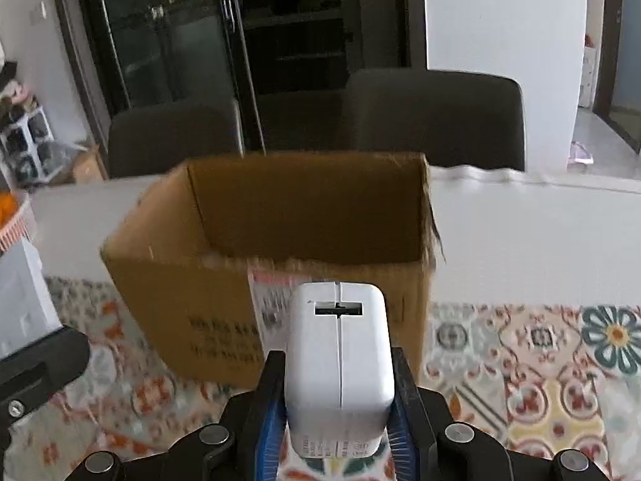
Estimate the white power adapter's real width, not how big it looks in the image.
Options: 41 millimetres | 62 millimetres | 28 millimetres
28 millimetres
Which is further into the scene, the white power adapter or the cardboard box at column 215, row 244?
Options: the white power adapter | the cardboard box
the cardboard box
